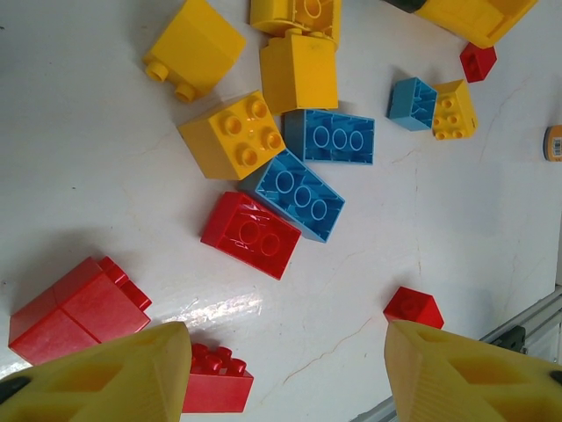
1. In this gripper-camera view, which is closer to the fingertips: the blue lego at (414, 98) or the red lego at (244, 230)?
red lego
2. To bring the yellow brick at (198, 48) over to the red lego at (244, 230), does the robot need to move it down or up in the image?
down
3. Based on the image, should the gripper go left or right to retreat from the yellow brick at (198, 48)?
right
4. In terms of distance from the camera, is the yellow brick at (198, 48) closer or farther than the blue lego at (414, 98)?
closer
